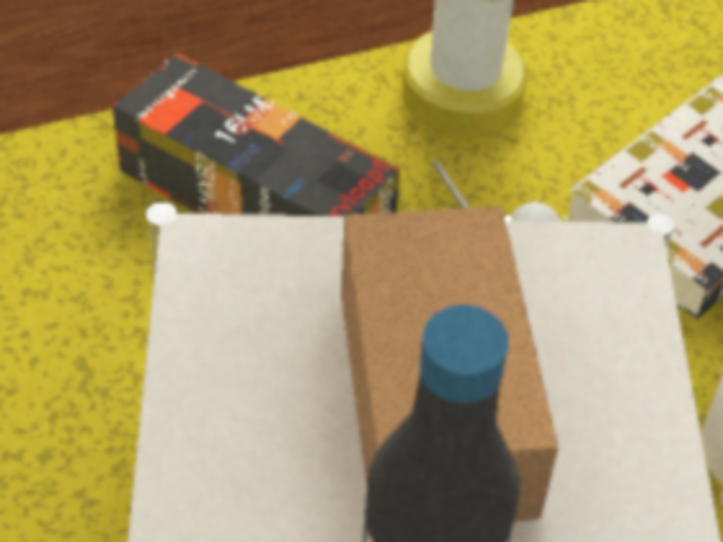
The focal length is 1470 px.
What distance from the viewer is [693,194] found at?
106.2 cm

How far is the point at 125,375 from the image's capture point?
98.7 centimetres

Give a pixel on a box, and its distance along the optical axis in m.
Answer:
(241, 150), 1.026 m

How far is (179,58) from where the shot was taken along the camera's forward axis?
1.082 m

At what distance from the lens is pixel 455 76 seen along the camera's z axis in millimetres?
1112

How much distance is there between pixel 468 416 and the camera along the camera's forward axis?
0.523 metres

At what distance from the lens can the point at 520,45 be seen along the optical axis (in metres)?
1.208

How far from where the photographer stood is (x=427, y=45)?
1.150 metres

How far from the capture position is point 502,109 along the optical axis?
1.118 m
